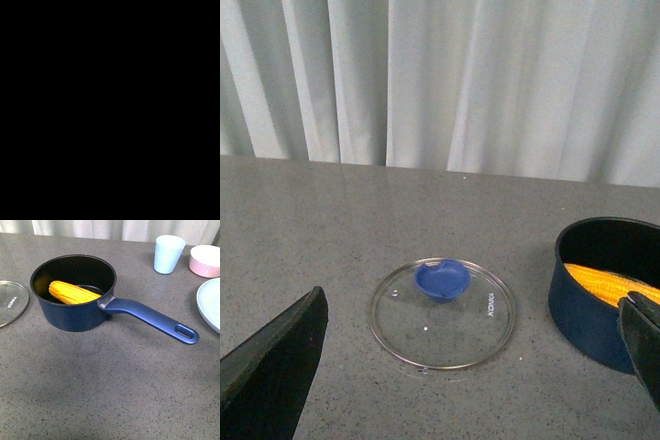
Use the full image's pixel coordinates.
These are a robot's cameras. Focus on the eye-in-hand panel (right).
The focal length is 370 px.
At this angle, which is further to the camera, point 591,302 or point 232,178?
point 232,178

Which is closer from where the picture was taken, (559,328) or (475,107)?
(559,328)

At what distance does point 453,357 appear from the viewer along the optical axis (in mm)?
366

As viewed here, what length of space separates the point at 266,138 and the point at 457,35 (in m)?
0.452

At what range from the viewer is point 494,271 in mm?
486

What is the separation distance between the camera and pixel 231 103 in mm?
779

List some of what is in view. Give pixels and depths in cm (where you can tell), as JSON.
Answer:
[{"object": "lid", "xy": [442, 314], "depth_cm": 41.7}, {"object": "pot", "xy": [602, 321]}]

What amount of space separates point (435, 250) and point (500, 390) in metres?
0.229

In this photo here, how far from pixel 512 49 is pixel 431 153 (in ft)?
0.812

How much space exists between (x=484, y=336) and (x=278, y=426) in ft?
1.101

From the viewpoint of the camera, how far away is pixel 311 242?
54.2 cm

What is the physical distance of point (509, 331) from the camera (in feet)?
1.300

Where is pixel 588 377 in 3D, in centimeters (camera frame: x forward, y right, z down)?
(35.0, 14.4, 15.2)

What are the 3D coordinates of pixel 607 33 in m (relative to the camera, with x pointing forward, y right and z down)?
(0.580, 0.264, -0.295)

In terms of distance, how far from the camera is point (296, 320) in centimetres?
8.2

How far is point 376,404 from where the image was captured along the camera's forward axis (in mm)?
321

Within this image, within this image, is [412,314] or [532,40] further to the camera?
[532,40]

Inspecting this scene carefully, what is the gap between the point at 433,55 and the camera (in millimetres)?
654
